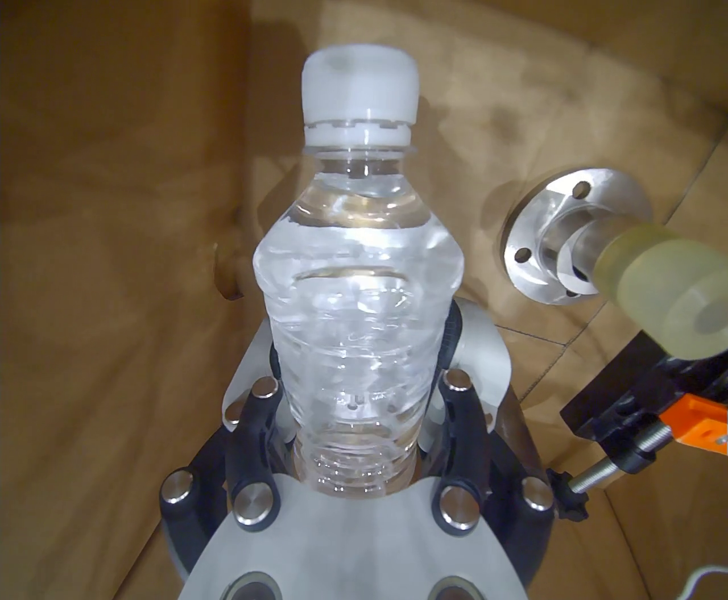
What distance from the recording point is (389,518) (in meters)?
0.074

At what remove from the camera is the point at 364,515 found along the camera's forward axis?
7.5cm

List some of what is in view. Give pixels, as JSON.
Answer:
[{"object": "yellowish roller", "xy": [658, 282]}, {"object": "cardboard floor", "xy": [114, 284]}, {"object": "clear water bottle", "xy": [358, 284]}]

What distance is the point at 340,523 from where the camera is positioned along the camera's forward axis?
74mm

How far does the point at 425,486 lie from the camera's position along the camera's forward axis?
0.080 metres

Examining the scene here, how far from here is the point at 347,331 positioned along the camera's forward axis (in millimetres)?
90

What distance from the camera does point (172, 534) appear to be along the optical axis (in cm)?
7.6

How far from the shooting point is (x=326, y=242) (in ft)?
0.274

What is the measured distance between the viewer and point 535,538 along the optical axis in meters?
0.076
